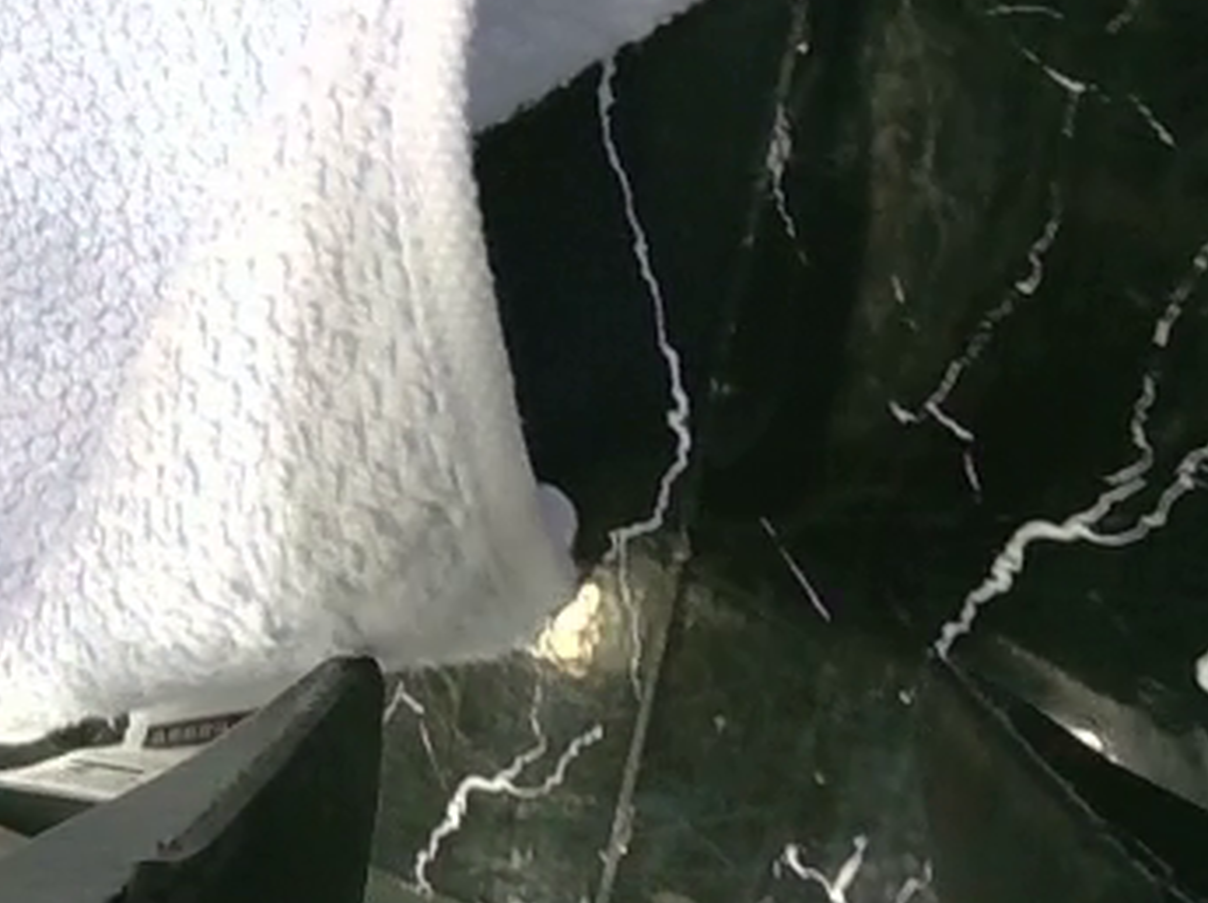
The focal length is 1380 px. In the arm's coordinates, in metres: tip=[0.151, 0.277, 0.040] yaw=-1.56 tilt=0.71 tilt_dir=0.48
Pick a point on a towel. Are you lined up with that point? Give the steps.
Towel: at (29, 33)
Going straight down, the gripper lands at: (732, 615)
Gap right in the picture ≈ -0.094 m
Gap up in the picture ≈ 0.074 m
Picture right, in the arm's axes = (cos(yaw), sin(yaw)) = (cos(-1.56), sin(-1.56)) = (0.011, -1.000)
Picture up, in the arm's axes = (-sin(yaw), cos(yaw)) = (1.000, 0.011)
Move = gap right × picture right + gap up × picture up = -0.094 × (0.011, -1.000) + 0.074 × (1.000, 0.011) = (0.073, 0.095) m
Target = tip + move = (0.151, 0.277) + (0.073, 0.095) = (0.224, 0.372) m
Distance to move = √(0.073² + 0.095²) = 0.120 m
Lined up (within 0.02 m)? 0.120 ≥ 0.02, so no
